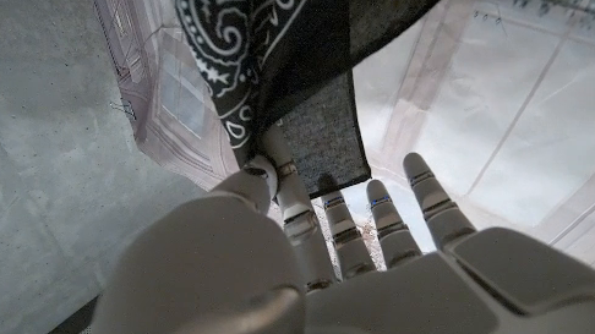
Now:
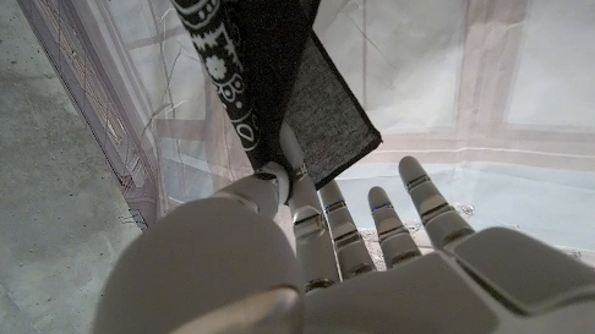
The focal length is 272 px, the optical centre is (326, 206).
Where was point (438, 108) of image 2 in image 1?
[372, 138]
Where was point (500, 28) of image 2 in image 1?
[414, 108]
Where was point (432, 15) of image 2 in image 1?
[381, 78]
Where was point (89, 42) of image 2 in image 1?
out of view
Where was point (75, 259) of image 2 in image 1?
[62, 126]
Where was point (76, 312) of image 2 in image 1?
[57, 173]
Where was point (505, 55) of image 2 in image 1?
[414, 125]
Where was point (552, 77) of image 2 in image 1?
[436, 151]
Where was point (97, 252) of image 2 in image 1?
[83, 125]
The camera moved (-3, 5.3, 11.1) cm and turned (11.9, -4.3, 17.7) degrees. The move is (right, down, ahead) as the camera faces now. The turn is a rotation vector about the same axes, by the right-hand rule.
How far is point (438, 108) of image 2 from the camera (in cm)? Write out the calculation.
Same point in image 1: (372, 138)
Lens distortion: small, but non-square pixels can throw off triangulation
Depth ≈ 24.0 cm
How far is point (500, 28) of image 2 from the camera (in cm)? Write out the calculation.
Same point in image 1: (414, 108)
Lens distortion: small, but non-square pixels can throw off triangulation
Depth ≈ 19.6 cm
